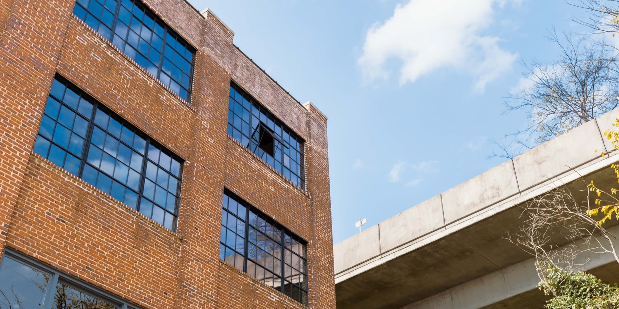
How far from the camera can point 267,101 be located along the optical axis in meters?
18.4

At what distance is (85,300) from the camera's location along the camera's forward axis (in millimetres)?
10612

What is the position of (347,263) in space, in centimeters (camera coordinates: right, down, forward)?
(136, 393, 2175)

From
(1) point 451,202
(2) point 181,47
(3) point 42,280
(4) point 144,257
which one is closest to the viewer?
(3) point 42,280

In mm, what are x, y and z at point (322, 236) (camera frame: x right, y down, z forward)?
(376, 2470, 18063)

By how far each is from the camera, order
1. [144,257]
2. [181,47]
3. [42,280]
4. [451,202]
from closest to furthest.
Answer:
[42,280] < [144,257] < [181,47] < [451,202]

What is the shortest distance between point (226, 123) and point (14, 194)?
6.76m

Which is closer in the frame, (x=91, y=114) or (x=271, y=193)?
(x=91, y=114)

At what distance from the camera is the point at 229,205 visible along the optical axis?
1511 cm

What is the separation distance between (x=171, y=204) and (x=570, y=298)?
9194mm

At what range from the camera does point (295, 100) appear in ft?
65.6

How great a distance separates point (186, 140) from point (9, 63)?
4640 mm

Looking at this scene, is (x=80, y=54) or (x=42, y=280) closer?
(x=42, y=280)

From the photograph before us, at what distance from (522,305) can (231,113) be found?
1225 centimetres

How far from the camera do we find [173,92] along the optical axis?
14.7 meters

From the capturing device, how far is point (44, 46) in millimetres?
11605

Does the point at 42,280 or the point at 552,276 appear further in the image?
the point at 552,276

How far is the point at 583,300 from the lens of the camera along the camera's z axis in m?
13.4

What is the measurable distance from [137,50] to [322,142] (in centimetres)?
788

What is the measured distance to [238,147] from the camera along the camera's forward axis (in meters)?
16.2

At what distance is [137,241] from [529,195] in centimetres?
1126

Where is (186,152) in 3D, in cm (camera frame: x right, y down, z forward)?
(-293, -6, 1436)

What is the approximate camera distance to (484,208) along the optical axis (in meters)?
18.5
